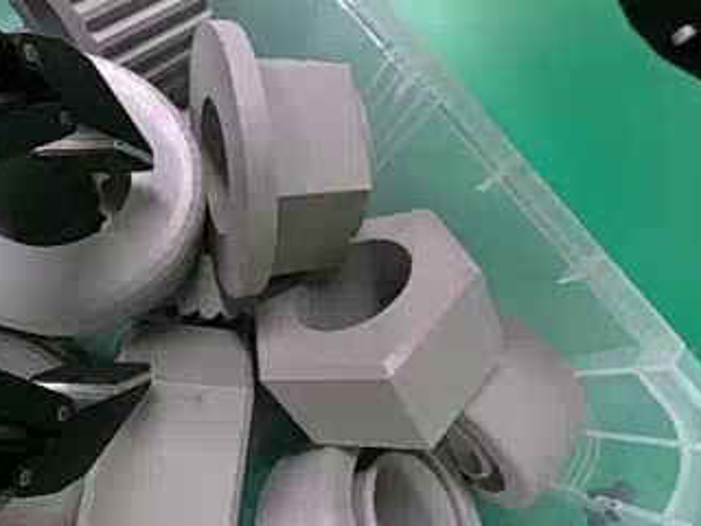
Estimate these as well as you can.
Prompt: How far apart, point to point, are the hex nut at <434, 380> and the spot at pixel <408, 108>?
Response: 10.2 cm

Prompt: What's the as-the-crow-flies distance from the spot at pixel <123, 222> to the spot at pixel <123, 461>?
Response: 8.1 cm

Prompt: How far off is the hex nut at <434, 380> from whoever took this picture?
Response: 15.7 cm

Prompt: Tell me which of the spot at pixel <123, 461> and the spot at pixel <136, 77> sits nearer to the lens.
Response: the spot at pixel <123, 461>

Prompt: Please give distance of the spot at pixel <406, 397> from the spot at pixel <596, 382>.
Response: 10.4 cm

Prompt: Okay, how far behind the spot at pixel <406, 397> does the spot at pixel <408, 108> sit?
Response: 3.3 cm

